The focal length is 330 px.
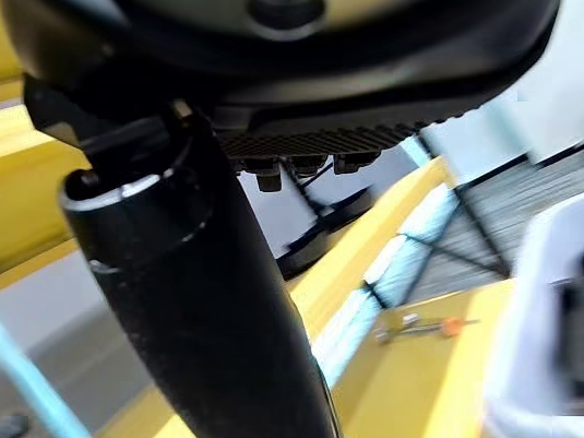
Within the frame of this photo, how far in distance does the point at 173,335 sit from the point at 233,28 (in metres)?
0.051

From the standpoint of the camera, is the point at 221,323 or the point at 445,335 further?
the point at 445,335

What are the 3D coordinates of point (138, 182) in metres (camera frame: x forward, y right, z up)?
(0.052, -0.025, 0.006)

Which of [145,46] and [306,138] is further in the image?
[306,138]

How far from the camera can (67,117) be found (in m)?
0.053

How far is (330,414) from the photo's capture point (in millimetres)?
84

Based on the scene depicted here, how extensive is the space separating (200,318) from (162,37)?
45 mm

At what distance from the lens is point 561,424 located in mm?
240

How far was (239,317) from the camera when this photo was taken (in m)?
0.061

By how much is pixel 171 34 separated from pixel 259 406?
0.070m

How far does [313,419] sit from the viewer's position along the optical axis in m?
0.078

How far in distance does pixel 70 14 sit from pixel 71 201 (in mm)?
27

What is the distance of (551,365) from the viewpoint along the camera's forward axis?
0.326 m

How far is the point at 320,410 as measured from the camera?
0.261 ft

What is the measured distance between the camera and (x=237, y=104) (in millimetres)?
57

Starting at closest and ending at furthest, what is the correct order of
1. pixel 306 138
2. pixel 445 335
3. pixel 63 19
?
pixel 63 19
pixel 306 138
pixel 445 335

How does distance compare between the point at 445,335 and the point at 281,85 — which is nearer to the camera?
the point at 281,85

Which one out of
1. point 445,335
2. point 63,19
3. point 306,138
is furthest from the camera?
point 445,335

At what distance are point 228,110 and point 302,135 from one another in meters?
0.018

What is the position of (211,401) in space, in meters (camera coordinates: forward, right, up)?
(0.065, -0.016, -0.037)

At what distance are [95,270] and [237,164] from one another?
0.049 metres

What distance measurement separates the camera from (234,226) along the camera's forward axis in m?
0.061

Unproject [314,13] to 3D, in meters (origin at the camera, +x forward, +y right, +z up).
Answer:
(0.047, 0.003, 0.028)
